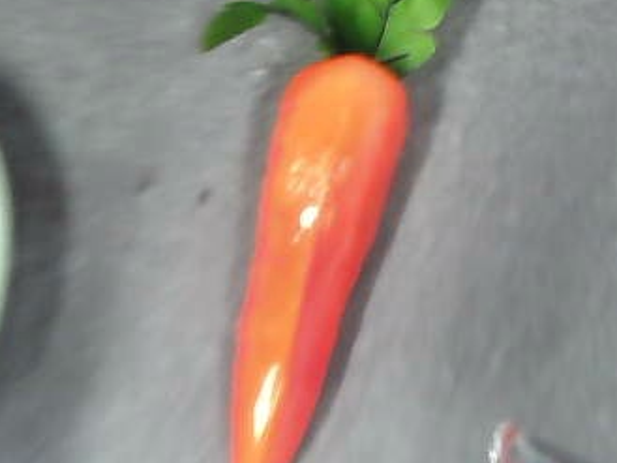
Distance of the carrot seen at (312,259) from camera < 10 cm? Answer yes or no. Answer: No
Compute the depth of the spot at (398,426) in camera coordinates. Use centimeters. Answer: 26.3 cm.
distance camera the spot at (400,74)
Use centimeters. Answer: The spot at (400,74) sits about 28.4 cm away.
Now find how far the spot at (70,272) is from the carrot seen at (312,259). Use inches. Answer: That's roughly 4.0 in.
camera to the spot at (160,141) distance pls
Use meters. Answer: Depth: 0.311 m.
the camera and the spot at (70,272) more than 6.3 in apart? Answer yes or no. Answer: Yes
